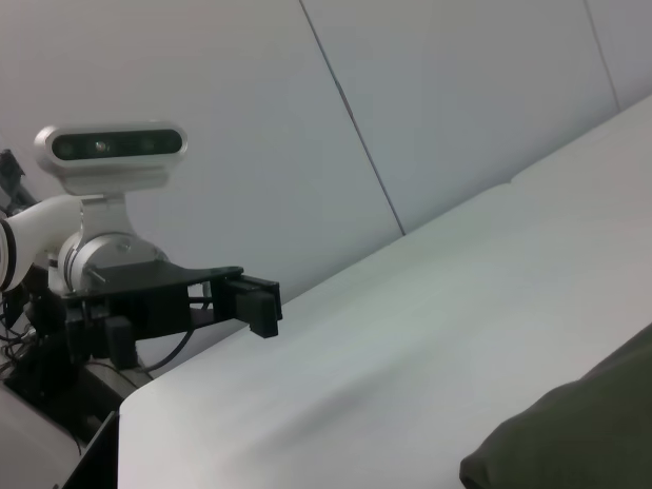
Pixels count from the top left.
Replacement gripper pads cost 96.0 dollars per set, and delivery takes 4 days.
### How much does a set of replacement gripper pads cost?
A set of replacement gripper pads costs 96.0 dollars.

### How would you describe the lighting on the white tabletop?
Soft and diffuse, with faint shadows

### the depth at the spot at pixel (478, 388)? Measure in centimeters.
About 48.1 cm from the camera.

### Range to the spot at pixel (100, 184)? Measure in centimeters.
46.6 cm or so.

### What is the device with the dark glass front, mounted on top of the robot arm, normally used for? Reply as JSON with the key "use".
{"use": "capturing images so the robot can see its surroundings"}

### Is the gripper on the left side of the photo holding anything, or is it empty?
The gripper is empty.

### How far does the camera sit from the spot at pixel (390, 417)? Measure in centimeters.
50.1 cm.

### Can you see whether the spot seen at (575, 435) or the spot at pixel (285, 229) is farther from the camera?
My answer is the spot at pixel (285, 229).

